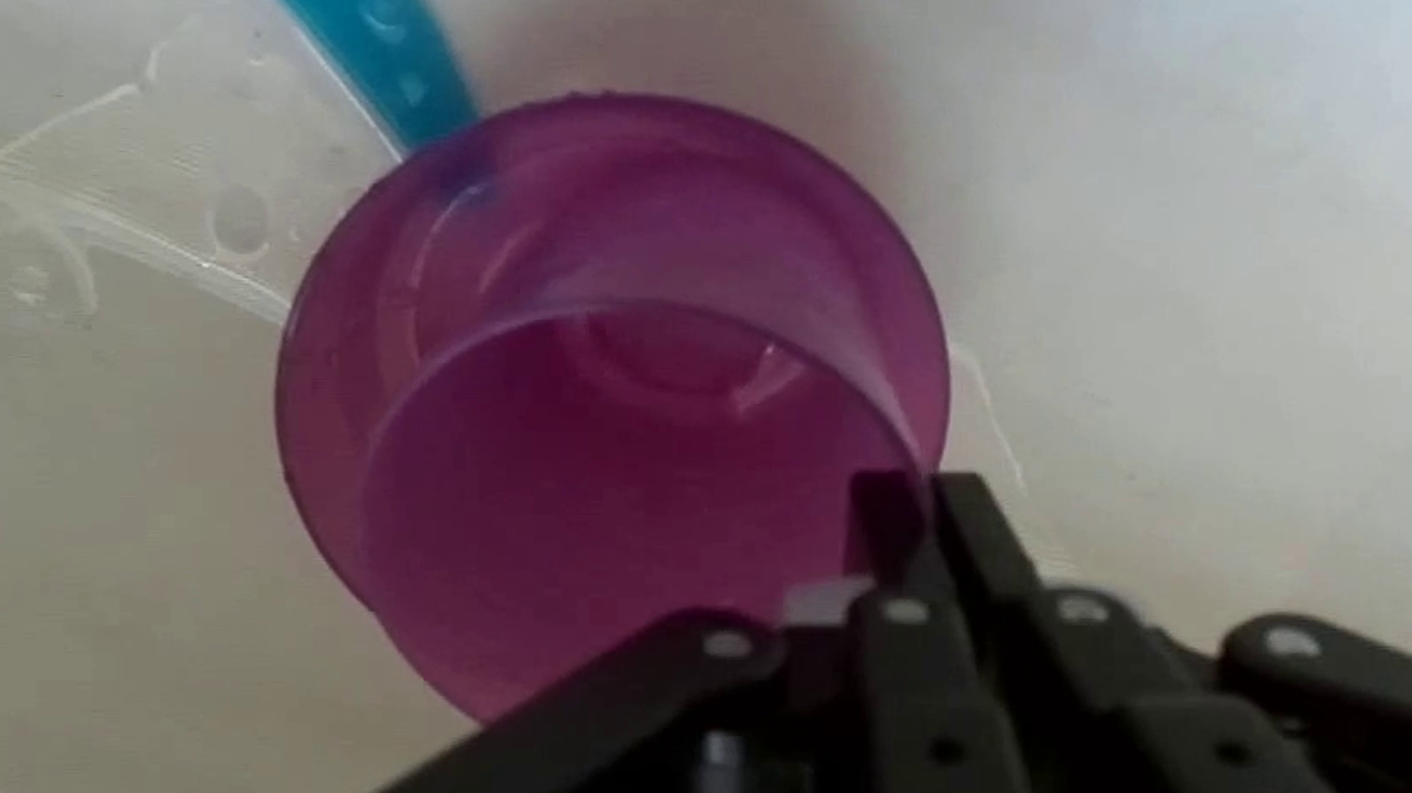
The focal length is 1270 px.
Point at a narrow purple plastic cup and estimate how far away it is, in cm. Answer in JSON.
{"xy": [614, 346], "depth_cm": 26.4}
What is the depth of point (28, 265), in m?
0.258
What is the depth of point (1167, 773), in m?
0.094
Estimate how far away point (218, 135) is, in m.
0.248
